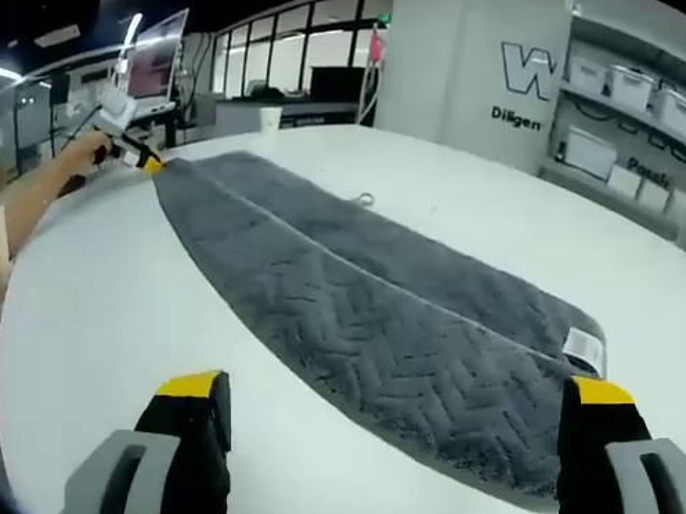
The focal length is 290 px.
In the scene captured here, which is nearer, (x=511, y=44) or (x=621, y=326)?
(x=621, y=326)

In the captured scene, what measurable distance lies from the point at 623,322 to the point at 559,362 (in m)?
0.15

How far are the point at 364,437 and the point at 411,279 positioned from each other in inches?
6.19

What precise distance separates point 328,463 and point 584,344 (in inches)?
8.86

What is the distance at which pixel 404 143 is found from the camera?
89.4cm

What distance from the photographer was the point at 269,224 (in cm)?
33.5

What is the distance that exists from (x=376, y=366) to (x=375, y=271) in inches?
4.33

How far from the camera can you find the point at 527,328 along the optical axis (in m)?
0.21

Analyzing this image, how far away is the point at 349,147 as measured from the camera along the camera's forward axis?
75.4cm

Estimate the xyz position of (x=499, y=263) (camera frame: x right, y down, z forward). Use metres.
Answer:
(0.181, 0.008, 0.305)

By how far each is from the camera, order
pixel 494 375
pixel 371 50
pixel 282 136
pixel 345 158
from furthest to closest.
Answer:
1. pixel 371 50
2. pixel 282 136
3. pixel 345 158
4. pixel 494 375

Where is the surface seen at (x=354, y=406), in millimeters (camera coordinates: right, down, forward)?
(4, 89, 157)

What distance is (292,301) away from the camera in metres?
0.23

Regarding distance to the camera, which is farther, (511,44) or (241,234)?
(511,44)

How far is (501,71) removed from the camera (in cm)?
186.3

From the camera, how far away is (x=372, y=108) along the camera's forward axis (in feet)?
8.74

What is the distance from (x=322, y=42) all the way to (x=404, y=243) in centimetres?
449.9

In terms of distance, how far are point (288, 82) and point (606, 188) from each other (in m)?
4.68

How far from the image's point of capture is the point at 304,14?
11.389 ft

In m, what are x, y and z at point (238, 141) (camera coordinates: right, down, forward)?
(-0.307, -0.322, 0.755)

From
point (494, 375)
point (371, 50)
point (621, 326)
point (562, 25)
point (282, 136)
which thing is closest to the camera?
point (494, 375)

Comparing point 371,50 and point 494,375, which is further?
point 371,50

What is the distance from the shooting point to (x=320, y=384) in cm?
17.1
